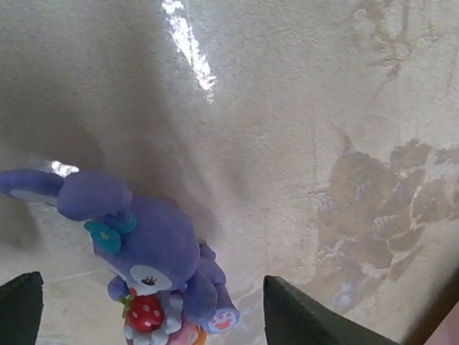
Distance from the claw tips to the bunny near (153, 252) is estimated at 1.9 centimeters.
